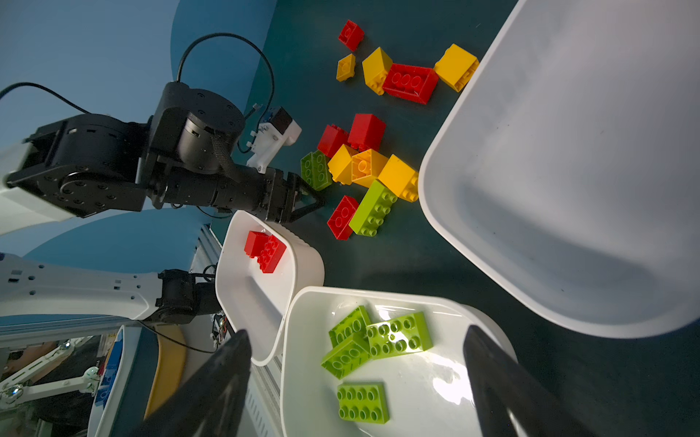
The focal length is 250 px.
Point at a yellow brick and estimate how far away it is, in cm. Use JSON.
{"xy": [397, 176], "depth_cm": 26.9}
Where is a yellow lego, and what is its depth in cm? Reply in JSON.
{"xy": [455, 67], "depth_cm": 26.4}
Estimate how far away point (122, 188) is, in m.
0.24
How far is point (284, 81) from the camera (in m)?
0.57
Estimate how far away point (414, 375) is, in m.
0.25
